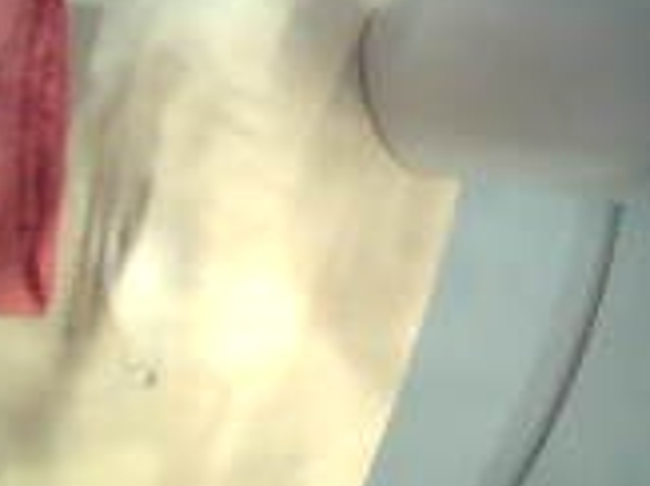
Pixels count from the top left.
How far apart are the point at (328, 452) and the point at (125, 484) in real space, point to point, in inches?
Looks like 7.4 in.
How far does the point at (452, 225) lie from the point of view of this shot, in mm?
775 mm, roughly.
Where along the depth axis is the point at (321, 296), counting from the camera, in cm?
That's 21.3 cm.
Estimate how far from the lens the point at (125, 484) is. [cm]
Looks like 13.9 cm.
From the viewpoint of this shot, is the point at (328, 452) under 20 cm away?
no
